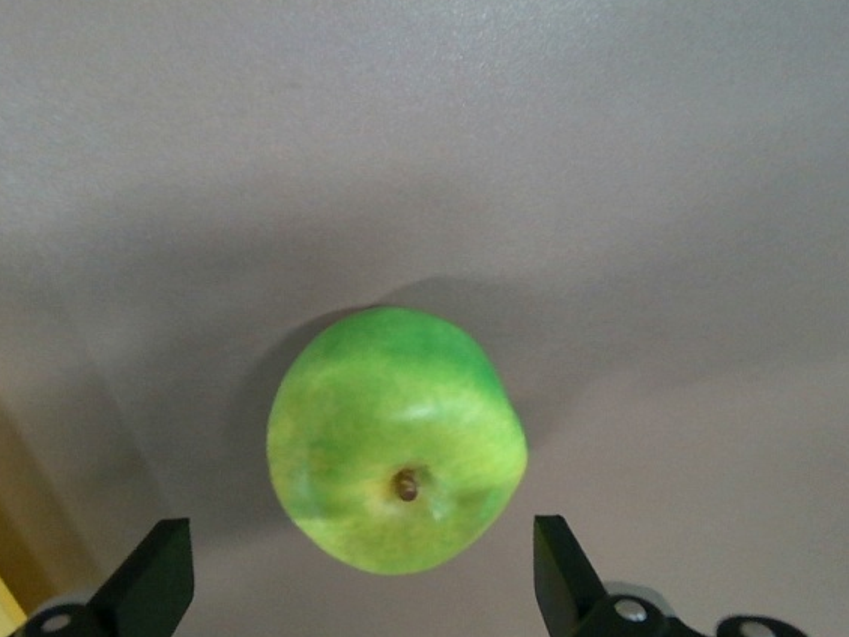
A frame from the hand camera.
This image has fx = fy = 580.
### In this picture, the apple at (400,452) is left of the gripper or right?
Right

